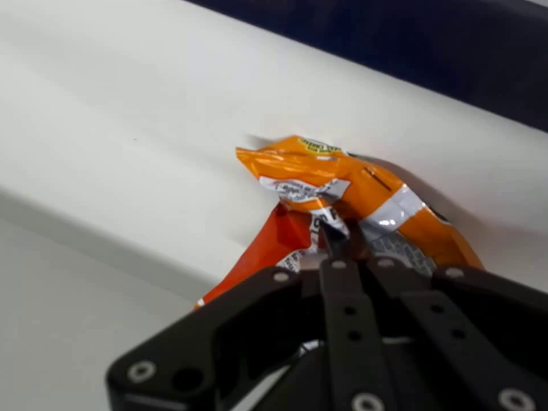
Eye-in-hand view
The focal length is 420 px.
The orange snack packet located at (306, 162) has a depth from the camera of 6.7 inches.
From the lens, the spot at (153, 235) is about 12.2 inches away.
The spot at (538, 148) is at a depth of 5.3 inches.
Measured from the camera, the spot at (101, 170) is 10.1 inches away.
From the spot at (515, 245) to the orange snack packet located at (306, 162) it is 3.7 inches.
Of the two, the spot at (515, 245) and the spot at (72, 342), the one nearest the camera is the spot at (515, 245).
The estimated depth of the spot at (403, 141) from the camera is 6.0 inches.
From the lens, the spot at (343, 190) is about 6.6 inches away.
